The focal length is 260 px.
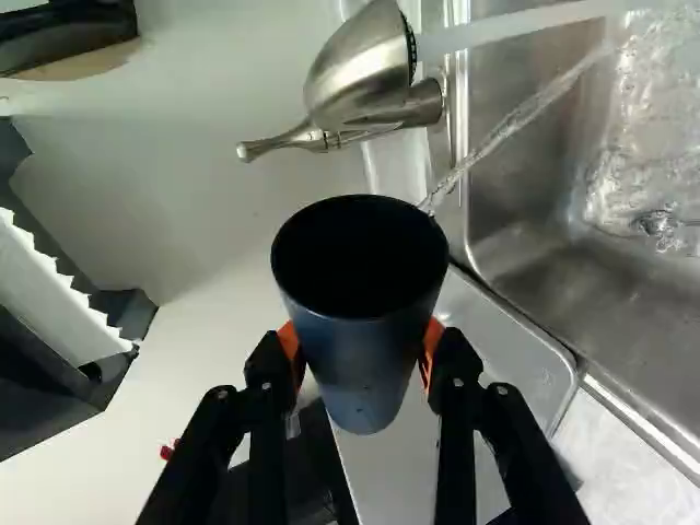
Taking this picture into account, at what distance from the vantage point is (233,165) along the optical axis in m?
0.40

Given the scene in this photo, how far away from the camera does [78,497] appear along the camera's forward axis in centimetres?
60.1

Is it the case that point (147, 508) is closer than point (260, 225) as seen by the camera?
Yes

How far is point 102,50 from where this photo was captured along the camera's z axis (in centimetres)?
29.6

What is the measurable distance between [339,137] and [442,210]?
0.727 feet

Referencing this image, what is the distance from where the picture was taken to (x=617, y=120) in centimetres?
34.0

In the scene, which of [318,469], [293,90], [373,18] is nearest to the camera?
[373,18]

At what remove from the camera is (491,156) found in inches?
14.30

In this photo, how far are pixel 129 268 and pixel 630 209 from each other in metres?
0.77

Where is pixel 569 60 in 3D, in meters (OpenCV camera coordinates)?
(0.265, -0.268, 0.319)

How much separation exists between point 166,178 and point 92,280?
20.8cm

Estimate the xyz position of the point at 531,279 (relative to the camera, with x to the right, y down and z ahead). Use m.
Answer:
(0.263, 0.011, 0.399)

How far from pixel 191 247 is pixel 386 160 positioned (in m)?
0.36

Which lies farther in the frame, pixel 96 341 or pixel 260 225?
pixel 260 225

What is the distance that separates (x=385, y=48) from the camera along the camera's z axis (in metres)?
0.13

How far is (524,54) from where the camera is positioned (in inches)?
11.96

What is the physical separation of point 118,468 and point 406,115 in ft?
3.15

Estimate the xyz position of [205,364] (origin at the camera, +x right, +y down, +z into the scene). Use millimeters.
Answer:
(-328, 196, 552)

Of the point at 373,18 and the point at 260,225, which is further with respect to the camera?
the point at 260,225

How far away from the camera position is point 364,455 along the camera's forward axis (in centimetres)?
45.3

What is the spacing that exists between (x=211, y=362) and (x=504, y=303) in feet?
1.88

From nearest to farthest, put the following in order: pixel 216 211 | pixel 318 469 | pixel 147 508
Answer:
pixel 147 508, pixel 216 211, pixel 318 469

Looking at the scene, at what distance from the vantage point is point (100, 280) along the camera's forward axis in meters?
0.41
